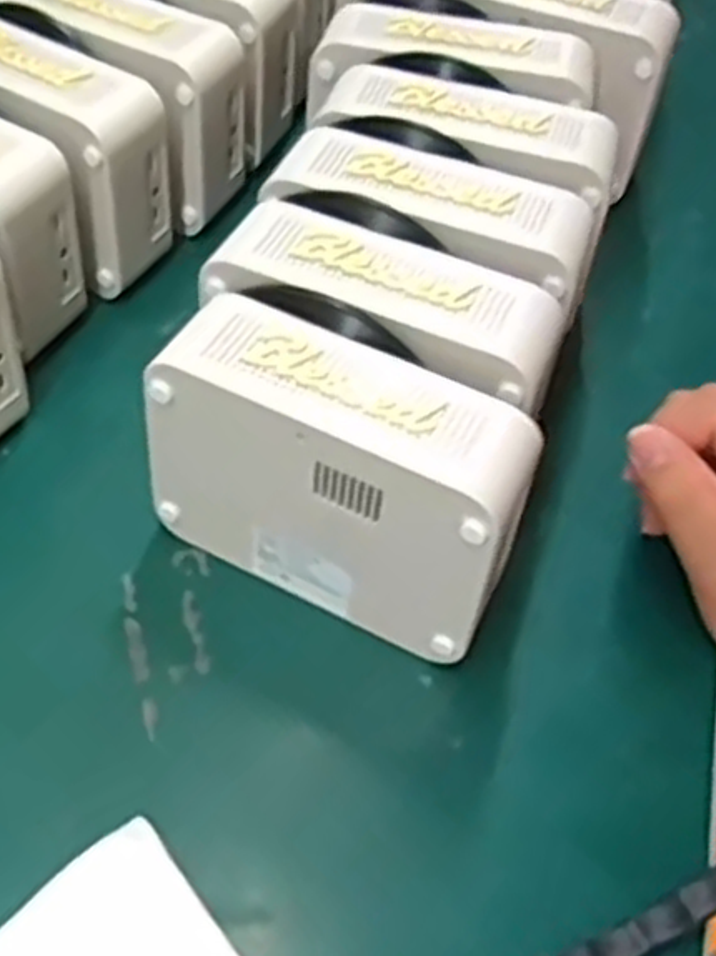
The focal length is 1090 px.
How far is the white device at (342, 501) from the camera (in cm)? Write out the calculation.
Edges: (143, 387), (512, 547)
Physical size ~ 14.1 cm
Apparent size = sqrt((512 - 143)**2 + (547 - 387)**2) = 402 px
Distance from the camera = focal length * physical size / apparent size = 1090 * 14.1 / 402 = 38.2 cm
